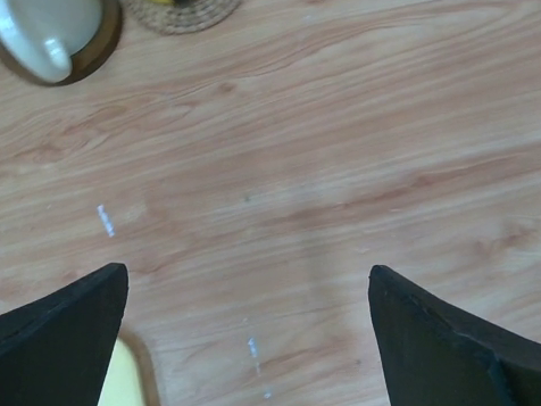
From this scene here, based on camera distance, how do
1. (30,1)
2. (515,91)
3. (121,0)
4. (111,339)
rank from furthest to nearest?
1. (121,0)
2. (515,91)
3. (30,1)
4. (111,339)

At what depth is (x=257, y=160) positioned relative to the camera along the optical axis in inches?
12.86

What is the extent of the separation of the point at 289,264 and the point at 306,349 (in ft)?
0.192

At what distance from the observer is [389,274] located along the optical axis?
0.433 feet

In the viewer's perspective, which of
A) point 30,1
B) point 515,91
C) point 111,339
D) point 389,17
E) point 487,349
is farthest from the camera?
point 389,17

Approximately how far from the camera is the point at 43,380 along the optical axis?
0.093 m

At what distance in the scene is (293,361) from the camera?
294mm

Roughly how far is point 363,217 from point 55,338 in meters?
0.242

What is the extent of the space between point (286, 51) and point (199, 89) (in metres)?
0.073

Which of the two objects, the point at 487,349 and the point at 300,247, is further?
the point at 300,247

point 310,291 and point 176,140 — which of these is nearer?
point 310,291

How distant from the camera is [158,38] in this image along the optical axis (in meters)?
0.356

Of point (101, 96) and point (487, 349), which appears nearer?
point (487, 349)

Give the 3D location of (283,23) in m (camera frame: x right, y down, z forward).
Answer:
(0.010, -0.140, 0.348)

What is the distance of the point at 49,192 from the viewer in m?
0.337

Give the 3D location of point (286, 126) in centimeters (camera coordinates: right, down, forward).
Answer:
(1.2, -5.6, 33.0)

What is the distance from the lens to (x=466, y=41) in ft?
1.087

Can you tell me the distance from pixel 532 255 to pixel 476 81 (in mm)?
129

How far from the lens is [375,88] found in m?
0.330

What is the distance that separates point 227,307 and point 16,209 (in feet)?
0.598

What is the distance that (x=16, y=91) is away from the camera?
0.358 meters

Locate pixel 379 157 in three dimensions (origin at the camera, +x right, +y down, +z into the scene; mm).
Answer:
(78, -32, 319)

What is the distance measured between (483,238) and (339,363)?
0.129 meters
